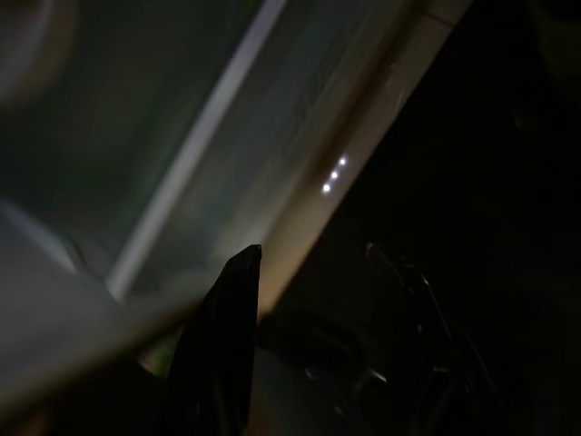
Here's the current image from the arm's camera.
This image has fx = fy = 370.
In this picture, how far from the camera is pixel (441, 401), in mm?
around 66 mm
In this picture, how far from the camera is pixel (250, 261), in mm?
around 99 mm
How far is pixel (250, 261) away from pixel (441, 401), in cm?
around 5.5 cm
